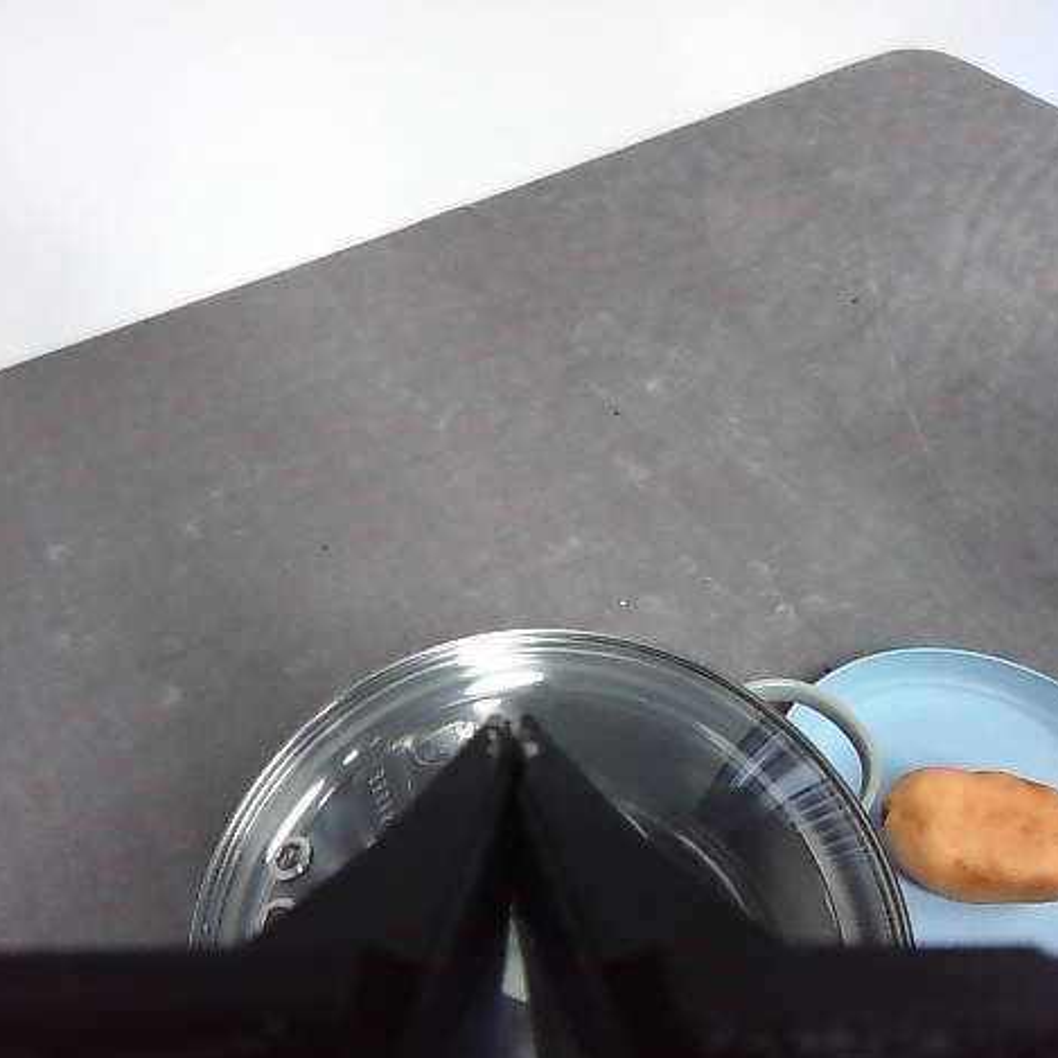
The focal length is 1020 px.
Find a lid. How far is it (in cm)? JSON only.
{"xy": [675, 743], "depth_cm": 43.9}
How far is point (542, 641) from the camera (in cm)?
44.0
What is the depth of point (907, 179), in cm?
88.9
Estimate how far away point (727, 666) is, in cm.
57.9
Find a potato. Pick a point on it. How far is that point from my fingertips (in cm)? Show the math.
Where the fingertips would meet: at (510, 749), depth ~ 13.3 cm
Potato: at (986, 835), depth ~ 45.5 cm
Ahead = object depth - fingertip depth = 45.5 - 13.3 = 32.2 cm
Right of the fingertips ~ 21.1 cm
Down from the fingertips ~ 10.3 cm
Total distance = sqrt(ahead**2 + right**2 + down**2) = sqrt(32.2**2 + 21.1**2 + 10.3**2) = 39.9 cm
